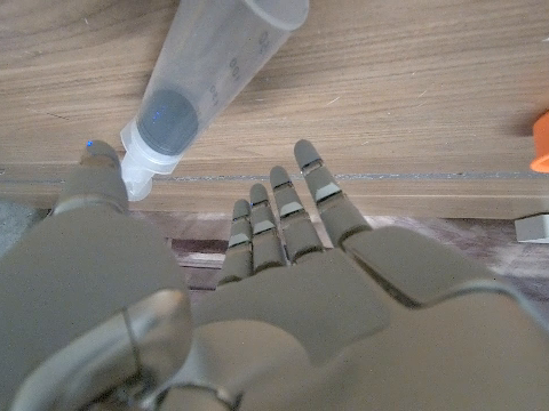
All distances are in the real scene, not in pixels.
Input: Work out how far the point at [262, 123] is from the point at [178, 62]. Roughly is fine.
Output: Estimated: 135 mm.
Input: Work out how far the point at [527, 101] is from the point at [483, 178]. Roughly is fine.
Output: Estimated: 189 mm.
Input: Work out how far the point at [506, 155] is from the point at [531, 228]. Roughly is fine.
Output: Estimated: 371 mm.
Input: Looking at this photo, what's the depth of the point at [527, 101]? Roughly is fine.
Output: About 230 mm.
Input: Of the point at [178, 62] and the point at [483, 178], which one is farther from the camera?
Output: Probably the point at [483, 178].
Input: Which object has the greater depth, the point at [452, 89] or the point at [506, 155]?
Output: It would be the point at [506, 155].
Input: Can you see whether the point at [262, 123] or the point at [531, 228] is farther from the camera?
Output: I'd go with the point at [531, 228].
